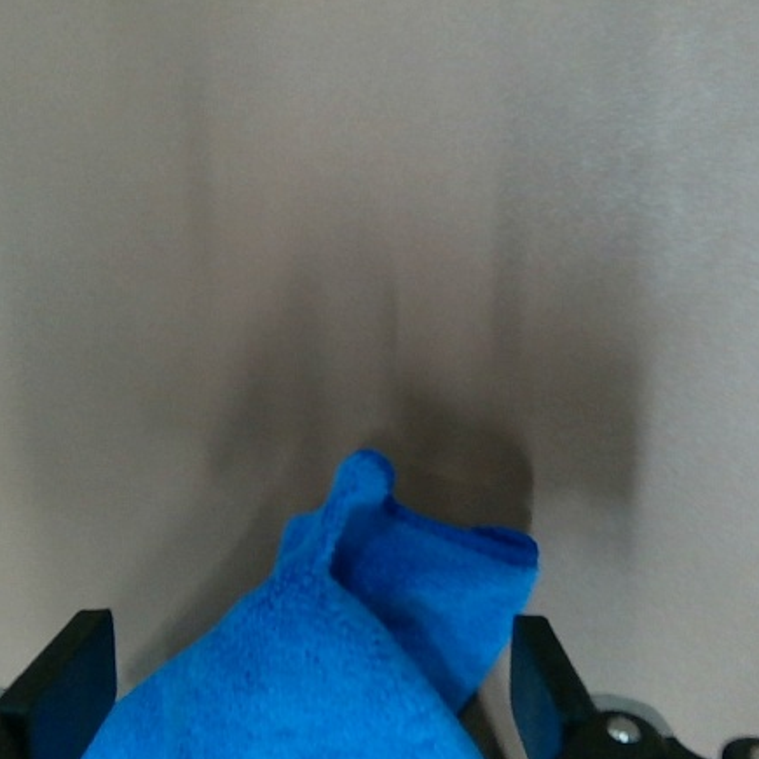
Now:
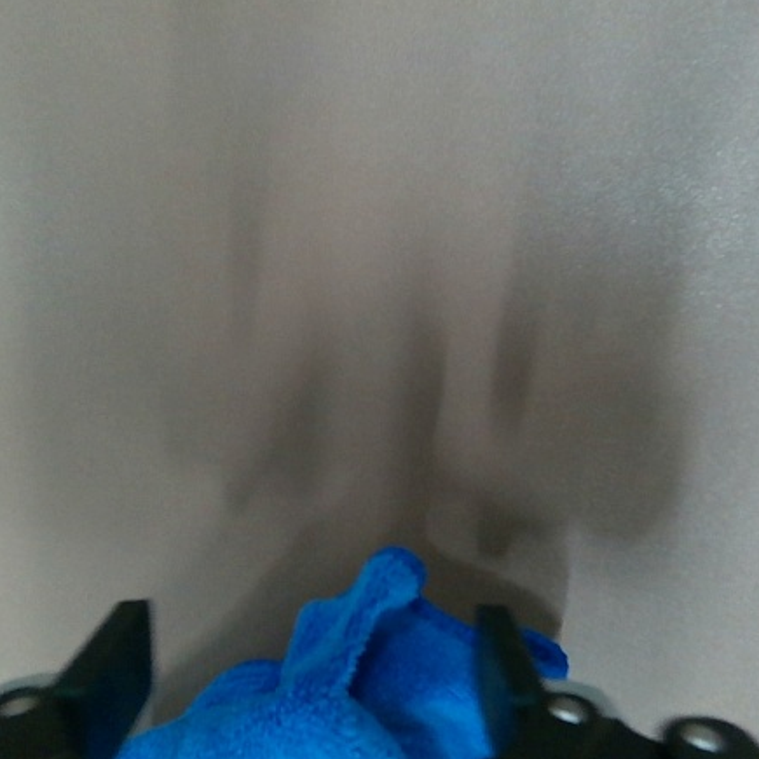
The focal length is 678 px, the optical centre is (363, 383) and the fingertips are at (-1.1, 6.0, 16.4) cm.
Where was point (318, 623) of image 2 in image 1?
[302, 529]
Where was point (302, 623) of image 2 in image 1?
[288, 532]
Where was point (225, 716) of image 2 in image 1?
[225, 619]
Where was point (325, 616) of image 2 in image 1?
[307, 523]
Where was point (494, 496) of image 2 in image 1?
[459, 416]
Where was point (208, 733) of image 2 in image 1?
[212, 639]
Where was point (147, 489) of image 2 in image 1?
[136, 457]
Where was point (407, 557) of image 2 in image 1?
[375, 456]
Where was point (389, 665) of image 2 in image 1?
[372, 561]
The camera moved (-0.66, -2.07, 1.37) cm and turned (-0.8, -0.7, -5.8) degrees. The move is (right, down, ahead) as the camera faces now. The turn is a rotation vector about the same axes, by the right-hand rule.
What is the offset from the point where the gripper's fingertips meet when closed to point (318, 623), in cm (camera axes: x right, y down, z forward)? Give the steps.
In image 1: (302, 529)
Lens distortion: small
Corrected for the turn = (302, 529) rotated by (0.8, 0.7, 5.8) degrees = (297, 513)
Parallax in y = 513 - 623 = -110 px
Pixels from centre = 513 - 383 = 130 px
Depth = (focal length * move down - pixels from centre * move ahead) / parallax = (678 * (-2.07) - 130 * 1.37) / (-110) = (-1403.46 - 178.1) / (-110) = -1581.56 / (-110) = 14.4 cm
Right of the camera = (x - centre x) * depth / focal length = (318 - 363) * 14.4 / 678 = -1.0 cm
Down from the camera = (y - centre y) * depth / focal length = (623 - 383) * 14.4 / 678 = 5.1 cm
Offset = (right, down, depth) - fingertips = (-1.0, 5.1, 14.4) - (-1.1, 6.0, 16.4) = (0.1, -0.9, -2.0) cm
Would the fingertips close on that exact spot? maybe
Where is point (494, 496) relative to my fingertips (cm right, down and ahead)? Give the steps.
In image 1: (459, 416)
Lens distortion: small
Corrected for the turn = (459, 416) rotated by (0.8, 0.7, 5.8) degrees = (464, 417)
Parallax in y = 417 - 496 = -79 px
Pixels from centre = 417 - 383 = 34 px
Depth = (focal length * move down - pixels from centre * move ahead) / parallax = (678 * (-2.07) - 34 * 1.37) / (-79) = (-1403.46 - 46.58) / (-79) = -1450.04 / (-79) = 18.4 cm
Right of the camera = (x - centre x) * depth / focal length = (494 - 363) * 18.4 / 678 = 3.6 cm
Down from the camera = (y - centre y) * depth / focal length = (496 - 383) * 18.4 / 678 = 3.1 cm
Offset = (right, down, depth) - fingertips = (3.6, 3.1, 18.4) - (-1.1, 6.0, 16.4) = (4.7, -2.9, 2.0) cm
Would the fingertips close on that exact spot? no
